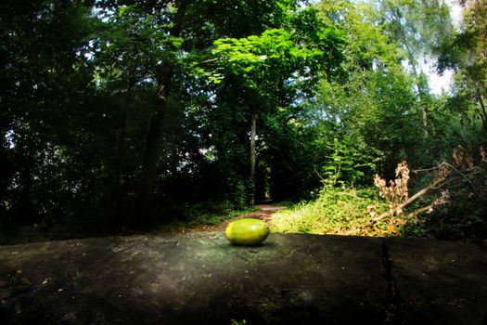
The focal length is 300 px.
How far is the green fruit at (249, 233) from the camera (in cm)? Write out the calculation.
Opposite edges: (224, 231), (269, 231)
True size ≈ 24.5 cm
Size in pixels = 269 - 224 = 45 px
Depth = focal length · true size / size in pixels = 300 · 24.5 / 45 = 163.3 cm
